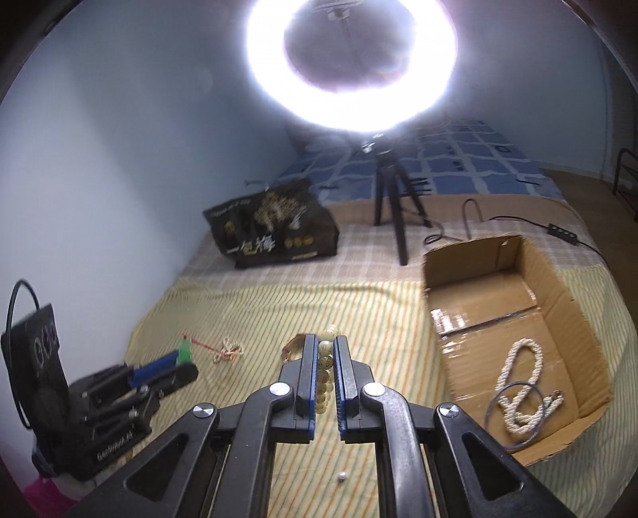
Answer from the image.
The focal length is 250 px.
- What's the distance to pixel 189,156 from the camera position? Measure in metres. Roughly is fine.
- 0.58 metres.
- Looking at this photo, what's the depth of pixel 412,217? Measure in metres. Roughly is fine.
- 0.46 metres.
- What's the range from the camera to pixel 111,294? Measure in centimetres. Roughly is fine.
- 41 centimetres.
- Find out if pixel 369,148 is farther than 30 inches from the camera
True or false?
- False.
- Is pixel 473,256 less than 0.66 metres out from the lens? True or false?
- True.
